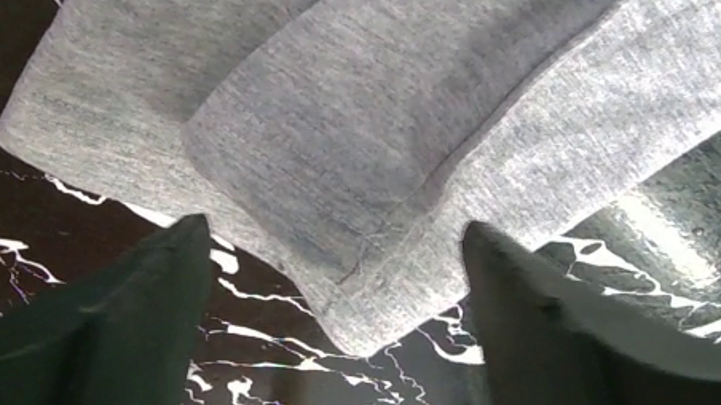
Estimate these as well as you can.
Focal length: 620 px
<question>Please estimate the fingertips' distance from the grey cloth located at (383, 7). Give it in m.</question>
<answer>0.054</answer>
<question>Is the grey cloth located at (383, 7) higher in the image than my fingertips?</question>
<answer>yes</answer>
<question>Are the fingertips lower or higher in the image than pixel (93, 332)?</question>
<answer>higher</answer>
